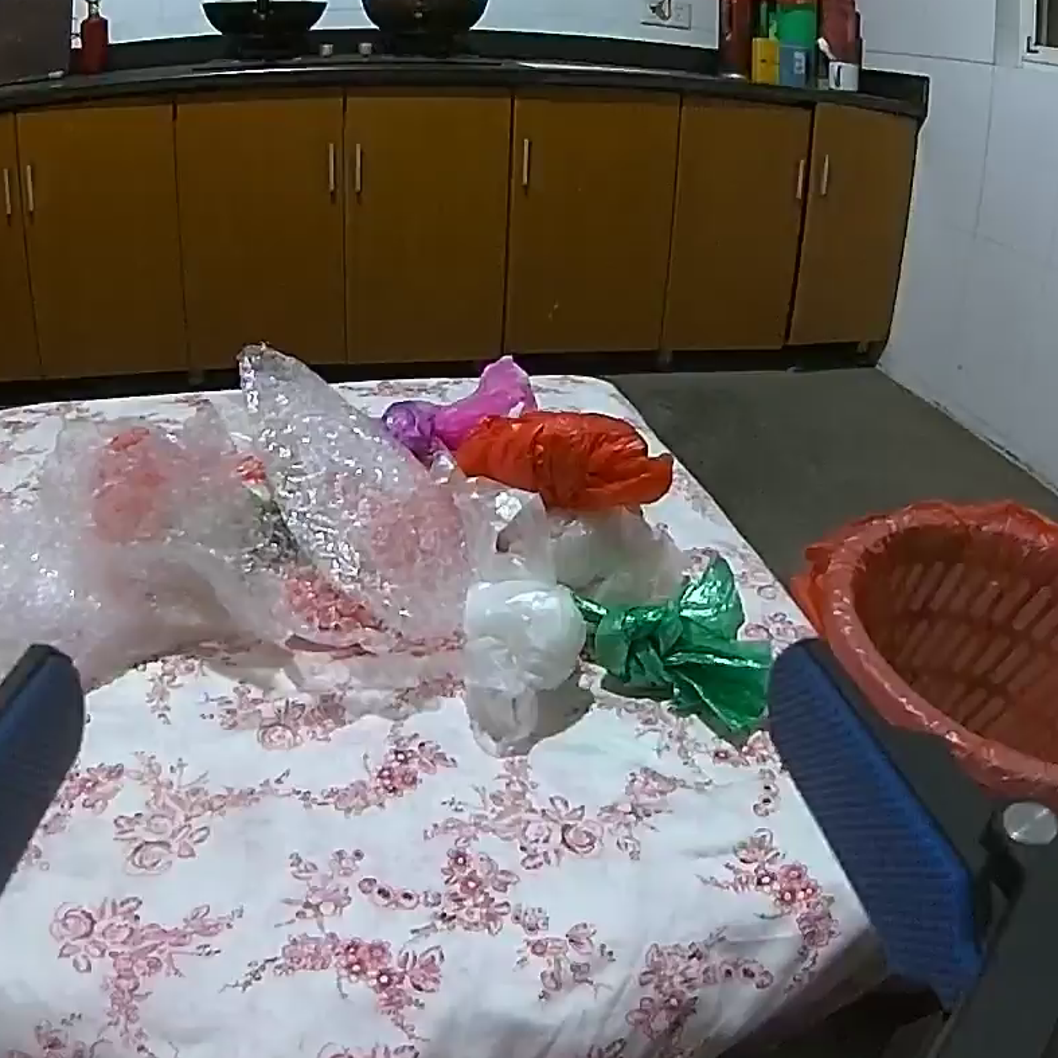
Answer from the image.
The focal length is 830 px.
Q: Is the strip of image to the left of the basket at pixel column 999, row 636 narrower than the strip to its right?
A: no
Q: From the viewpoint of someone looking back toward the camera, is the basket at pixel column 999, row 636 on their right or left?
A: left
